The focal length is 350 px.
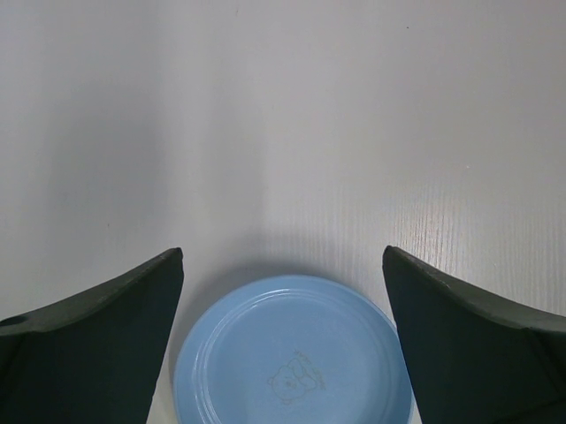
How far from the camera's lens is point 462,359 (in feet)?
0.270

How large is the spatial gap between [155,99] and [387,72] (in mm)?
203

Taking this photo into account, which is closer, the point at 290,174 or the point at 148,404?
the point at 148,404

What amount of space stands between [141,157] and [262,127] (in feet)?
0.362

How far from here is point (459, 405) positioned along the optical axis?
0.279 ft

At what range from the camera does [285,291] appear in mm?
295

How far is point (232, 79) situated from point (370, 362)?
0.909 ft

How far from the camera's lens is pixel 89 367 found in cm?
8.1

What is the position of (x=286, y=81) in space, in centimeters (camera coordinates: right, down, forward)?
(0.1, -11.5, 29.8)

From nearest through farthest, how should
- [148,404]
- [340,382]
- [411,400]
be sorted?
[148,404]
[411,400]
[340,382]

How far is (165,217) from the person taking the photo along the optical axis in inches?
12.03

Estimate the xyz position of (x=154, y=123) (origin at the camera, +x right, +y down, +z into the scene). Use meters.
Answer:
(-0.116, -0.081, 0.302)

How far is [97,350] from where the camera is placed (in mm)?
84

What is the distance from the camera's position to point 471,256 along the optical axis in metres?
0.300

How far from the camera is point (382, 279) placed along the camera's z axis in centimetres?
30.3

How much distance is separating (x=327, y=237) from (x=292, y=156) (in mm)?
76
